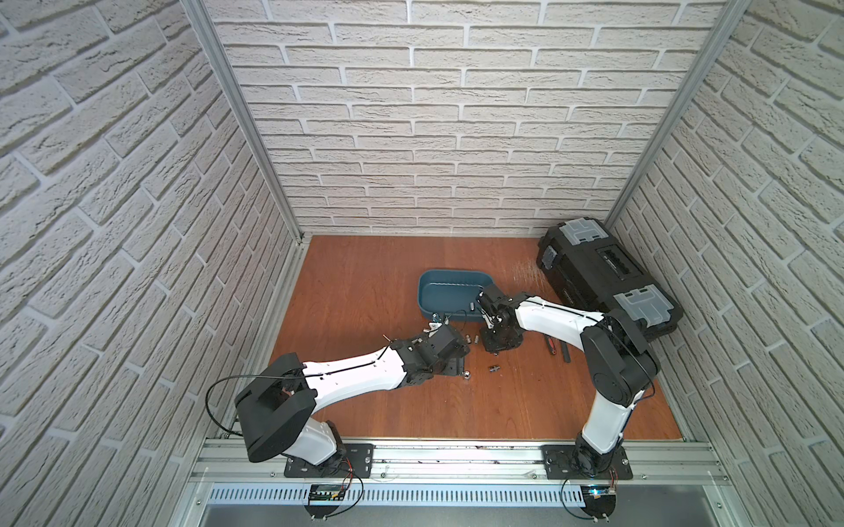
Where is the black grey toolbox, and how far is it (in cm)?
(579, 257), 95.4 cm
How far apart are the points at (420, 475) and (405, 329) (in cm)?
38.1
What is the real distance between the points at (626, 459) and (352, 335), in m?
0.775
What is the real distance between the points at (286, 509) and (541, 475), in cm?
58.3
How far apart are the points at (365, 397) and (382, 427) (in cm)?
9.1
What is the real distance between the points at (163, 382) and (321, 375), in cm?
43.0
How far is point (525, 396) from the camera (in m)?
0.858
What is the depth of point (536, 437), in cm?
79.3
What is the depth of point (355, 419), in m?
0.820
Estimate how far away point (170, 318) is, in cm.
66.3
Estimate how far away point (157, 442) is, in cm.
64.1
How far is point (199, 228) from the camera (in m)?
0.738
